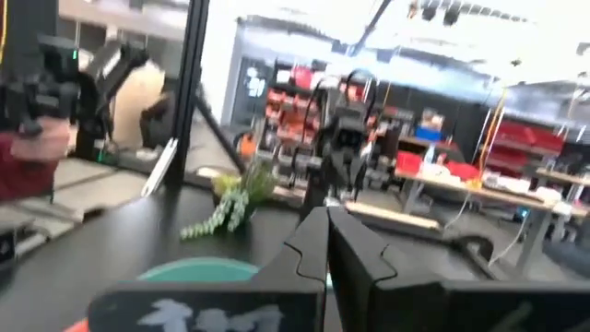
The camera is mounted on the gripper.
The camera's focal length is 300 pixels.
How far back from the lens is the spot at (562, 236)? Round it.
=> 2.68 m.
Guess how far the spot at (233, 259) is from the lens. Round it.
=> 0.47 m.
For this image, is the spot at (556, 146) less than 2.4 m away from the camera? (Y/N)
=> N.
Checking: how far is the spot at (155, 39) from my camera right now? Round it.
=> 4.26 m.
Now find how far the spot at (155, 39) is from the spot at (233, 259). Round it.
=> 4.69 m.
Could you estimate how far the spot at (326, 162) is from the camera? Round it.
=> 0.52 m.
